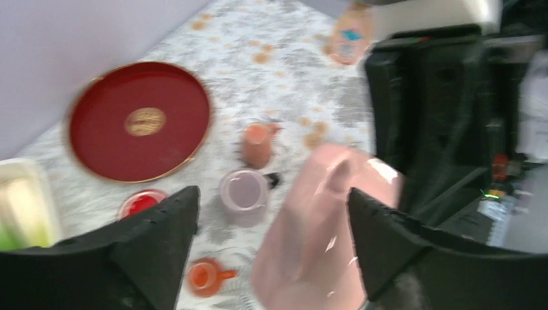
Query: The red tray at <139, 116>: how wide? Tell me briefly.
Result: Side to side, the width of the red tray at <139, 116> is about 29.2 cm.
